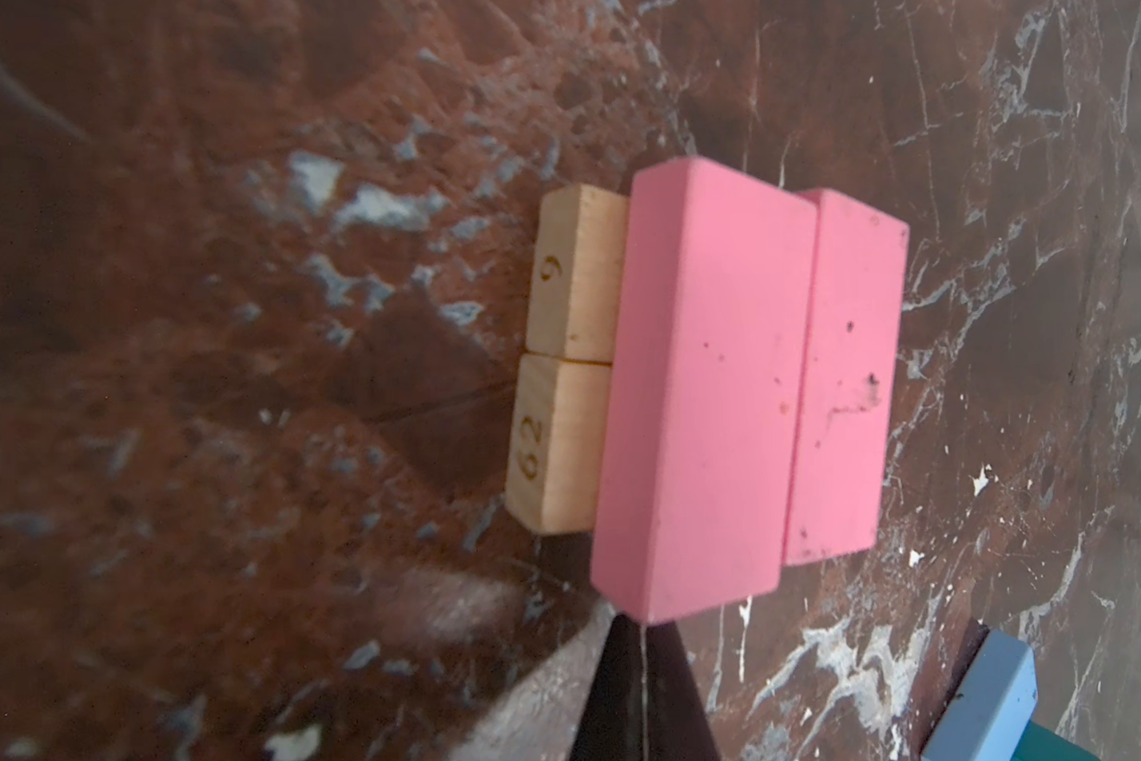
Operator: How wide does the pink bar at (721, 235) measure? Roughly is fine. Tell me briefly.
Robot: Roughly 3 cm.
Operator: Where along the depth axis is the light blue block, counting from the camera? Roughly is fine. Tell me briefly.
Robot: Looks like 19 cm.
Operator: From this vantage point, how far off is the pink bar at (721, 235)? Roughly is fine. Answer in a sentence.
Robot: It's roughly 8 cm from the lens.
